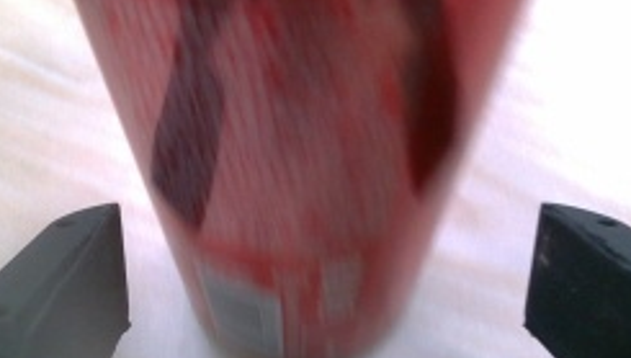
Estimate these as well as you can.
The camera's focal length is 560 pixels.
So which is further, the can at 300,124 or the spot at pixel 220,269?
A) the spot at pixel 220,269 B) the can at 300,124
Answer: A) the spot at pixel 220,269
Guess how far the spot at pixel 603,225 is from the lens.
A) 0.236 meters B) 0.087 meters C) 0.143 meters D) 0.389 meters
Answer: B) 0.087 meters
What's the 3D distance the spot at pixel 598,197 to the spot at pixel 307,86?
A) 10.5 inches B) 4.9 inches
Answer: B) 4.9 inches
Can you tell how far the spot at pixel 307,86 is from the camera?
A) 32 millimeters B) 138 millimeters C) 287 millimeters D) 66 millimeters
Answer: D) 66 millimeters
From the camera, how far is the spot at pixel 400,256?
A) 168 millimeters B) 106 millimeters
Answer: B) 106 millimeters
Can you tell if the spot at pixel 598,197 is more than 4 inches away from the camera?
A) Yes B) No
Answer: A) Yes
